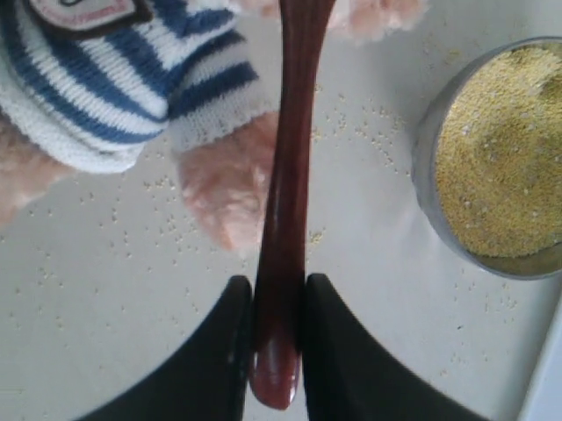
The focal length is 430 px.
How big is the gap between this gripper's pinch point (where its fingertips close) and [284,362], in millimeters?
16

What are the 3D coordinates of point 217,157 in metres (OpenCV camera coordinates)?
(-0.022, -0.013, 0.157)

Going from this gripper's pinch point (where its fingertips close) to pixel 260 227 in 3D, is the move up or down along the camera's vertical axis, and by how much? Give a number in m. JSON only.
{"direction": "up", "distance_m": 0.019}

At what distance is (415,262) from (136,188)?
20.2 cm

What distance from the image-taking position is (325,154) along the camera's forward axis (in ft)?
0.962

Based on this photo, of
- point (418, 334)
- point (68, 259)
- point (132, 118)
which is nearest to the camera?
point (132, 118)

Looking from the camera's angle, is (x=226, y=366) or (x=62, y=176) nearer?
(x=226, y=366)

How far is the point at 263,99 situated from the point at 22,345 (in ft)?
0.765

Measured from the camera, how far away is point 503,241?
27.8 cm

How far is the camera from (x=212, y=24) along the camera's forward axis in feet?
0.501

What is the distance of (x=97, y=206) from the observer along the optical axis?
27.4cm

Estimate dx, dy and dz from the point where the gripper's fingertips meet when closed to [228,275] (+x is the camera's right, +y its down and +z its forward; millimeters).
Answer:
(-34, 25, 175)

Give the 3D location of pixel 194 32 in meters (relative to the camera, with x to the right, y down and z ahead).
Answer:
(-0.029, -0.055, 0.149)

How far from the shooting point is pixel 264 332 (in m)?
0.107

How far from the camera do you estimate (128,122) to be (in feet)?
0.527

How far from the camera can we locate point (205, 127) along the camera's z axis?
0.529ft

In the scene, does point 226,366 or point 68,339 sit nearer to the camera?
point 226,366

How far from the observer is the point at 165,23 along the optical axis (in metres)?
0.142

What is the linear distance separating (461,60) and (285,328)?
0.846ft

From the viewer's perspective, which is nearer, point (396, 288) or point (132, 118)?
point (132, 118)

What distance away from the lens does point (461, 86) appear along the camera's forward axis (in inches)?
9.12

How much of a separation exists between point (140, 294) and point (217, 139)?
0.169 meters

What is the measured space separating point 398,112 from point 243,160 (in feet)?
0.576

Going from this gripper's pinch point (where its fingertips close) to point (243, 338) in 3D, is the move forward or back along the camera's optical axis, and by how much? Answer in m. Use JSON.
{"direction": "back", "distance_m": 0.031}

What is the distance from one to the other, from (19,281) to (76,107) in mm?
177

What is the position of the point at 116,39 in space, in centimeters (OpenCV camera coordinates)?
(-5.2, -4.9, 14.0)

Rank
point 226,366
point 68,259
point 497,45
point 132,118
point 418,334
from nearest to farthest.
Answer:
point 226,366, point 132,118, point 68,259, point 497,45, point 418,334
